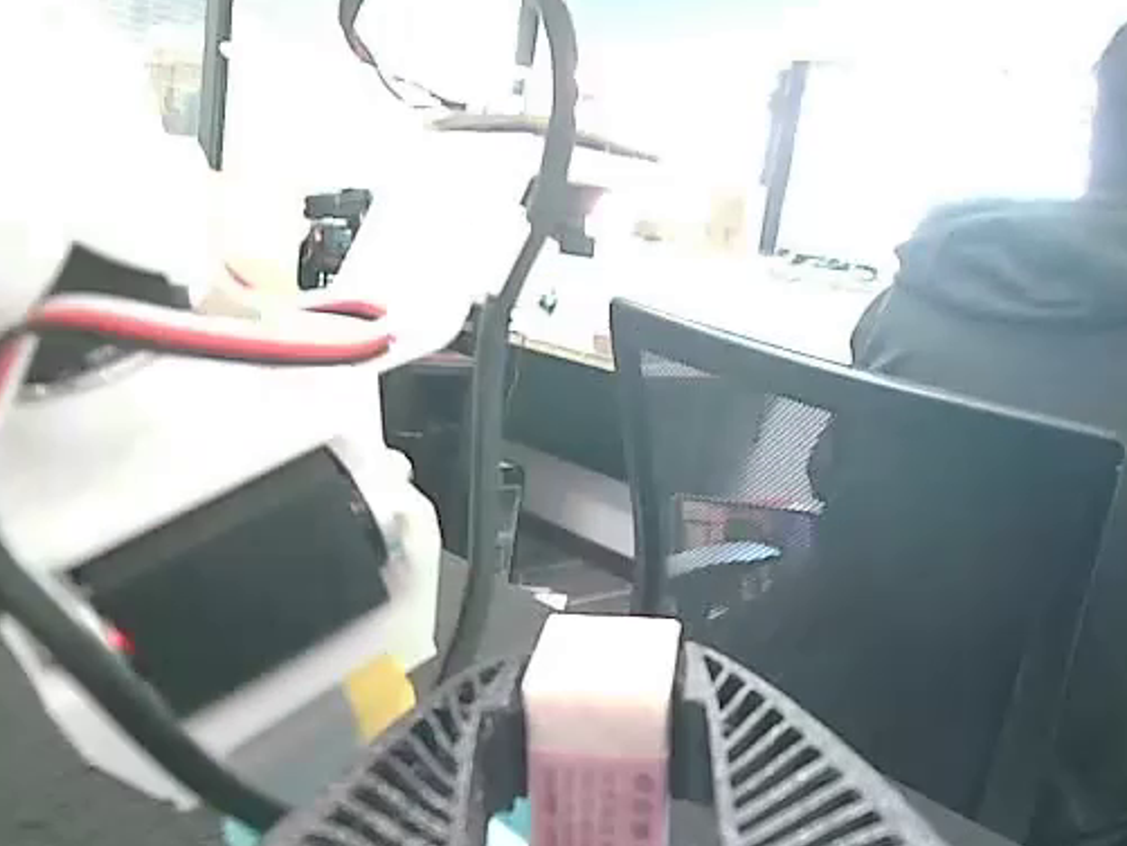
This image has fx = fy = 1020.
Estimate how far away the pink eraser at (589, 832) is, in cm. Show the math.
Actual size ≈ 1.6 cm
Edges: (531, 829), (666, 837)
Size in the image = √((666 − 531)² + (837 − 829)²) = 135 px
Distance from the camera = focal length × actual size ÷ size in the image = 1020 × 1.6 ÷ 135 = 12.1 cm
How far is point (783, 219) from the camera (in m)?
2.446
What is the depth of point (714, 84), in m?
2.488
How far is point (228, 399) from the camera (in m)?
0.120
